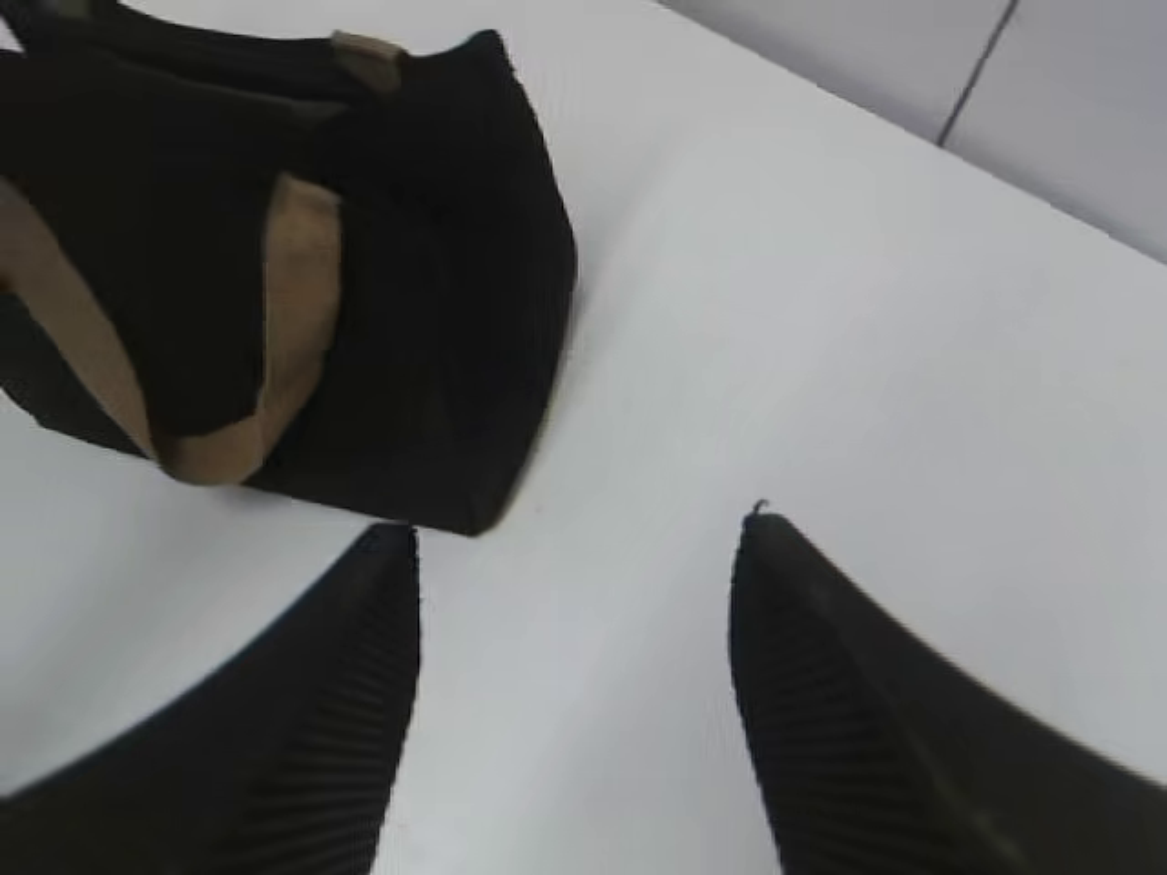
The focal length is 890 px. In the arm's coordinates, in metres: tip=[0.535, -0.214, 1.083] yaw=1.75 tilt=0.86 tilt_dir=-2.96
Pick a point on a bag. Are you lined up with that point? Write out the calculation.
Bag: pixel (400, 276)
Going straight down, the gripper lands at: (568, 748)
Error right in the picture ≈ -0.058 m
Error up in the picture ≈ 0.142 m
Picture right, in the arm's axes = (cos(yaw), sin(yaw)) = (cos(1.75), sin(1.75)) = (-0.178, 0.984)
Picture up, in the arm's axes = (-sin(yaw), cos(yaw)) = (-0.984, -0.178)
Move = error right × picture right + error up × picture up = -0.058 × (-0.178, 0.984) + 0.142 × (-0.984, -0.178) = (-0.129, -0.082) m
Goal = tip + move = (0.535, -0.214) + (-0.129, -0.082) = (0.406, -0.296) m
Length of the move = √((-0.129)² + (-0.082)²) = 0.153 m
Lined up (within 0.02 m)? 0.153 ≥ 0.02, so no
